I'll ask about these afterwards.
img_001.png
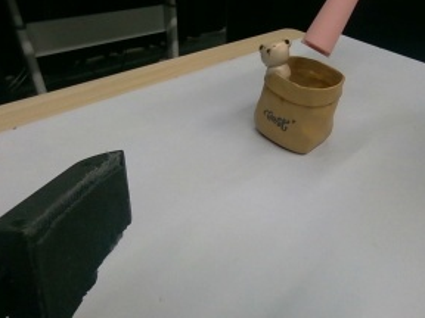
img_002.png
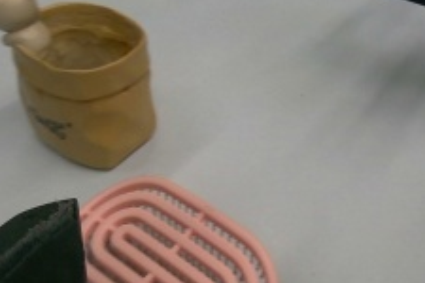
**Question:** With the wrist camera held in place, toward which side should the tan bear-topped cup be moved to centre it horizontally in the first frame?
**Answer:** left

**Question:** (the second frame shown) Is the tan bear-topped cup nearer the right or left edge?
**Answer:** left

